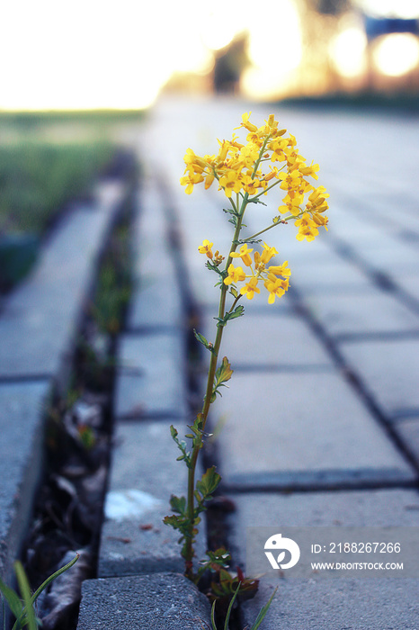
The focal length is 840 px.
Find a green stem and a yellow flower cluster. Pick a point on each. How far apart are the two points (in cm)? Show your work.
Green stem: pixel (209, 395), depth: about 58.8 cm
Yellow flower cluster: pixel (260, 179), depth: about 57.6 cm
Gap in the image plane: about 15.3 cm
Depth gap = 58.8 - 57.6 = 1.2 cm
Distance = sqrt(gap in the image plane^2 + depth gap^2) = sqrt(15.3^2 + 1.2^2) = 15.3 cm
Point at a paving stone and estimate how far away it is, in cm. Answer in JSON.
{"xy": [300, 434], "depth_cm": 82.9}
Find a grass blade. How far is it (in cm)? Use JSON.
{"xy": [54, 577], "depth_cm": 55.2}
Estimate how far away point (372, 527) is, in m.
0.692
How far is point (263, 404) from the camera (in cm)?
89.5
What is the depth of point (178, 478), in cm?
73.8
